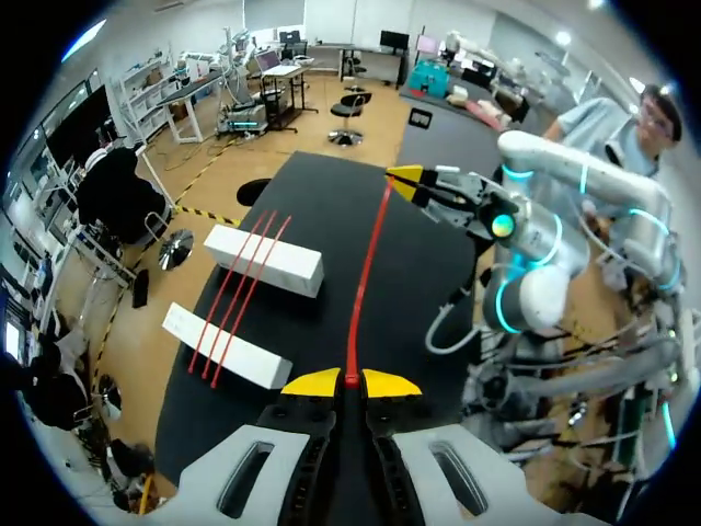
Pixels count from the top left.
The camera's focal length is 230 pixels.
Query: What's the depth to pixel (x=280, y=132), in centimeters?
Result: 219.6 centimeters.
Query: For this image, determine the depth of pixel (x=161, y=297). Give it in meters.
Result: 1.239 meters.
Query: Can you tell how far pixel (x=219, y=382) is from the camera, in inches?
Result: 16.3 inches.
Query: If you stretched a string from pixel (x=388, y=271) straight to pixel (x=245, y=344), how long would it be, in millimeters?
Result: 375 millimeters.
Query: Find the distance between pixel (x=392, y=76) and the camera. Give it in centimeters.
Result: 316.3 centimeters.
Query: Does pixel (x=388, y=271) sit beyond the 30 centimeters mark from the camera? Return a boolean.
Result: True
